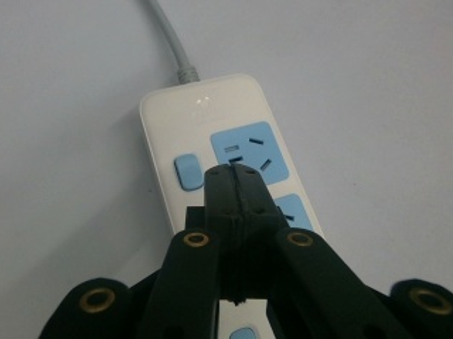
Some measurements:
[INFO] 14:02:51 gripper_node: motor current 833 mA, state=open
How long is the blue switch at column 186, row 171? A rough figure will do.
About 2 centimeters, I think.
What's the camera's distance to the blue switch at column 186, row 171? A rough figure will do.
Roughly 15 centimeters from the viewpoint.
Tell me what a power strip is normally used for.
It is used to plug several electrical devices into one wall outlet.
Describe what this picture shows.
A black gripper is in front of a white power strip with blue sockets and a grey cable, lying on a plain pale surface.
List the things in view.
Power strip, grey cable, black gripper
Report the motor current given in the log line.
The motor current is 833 mA.
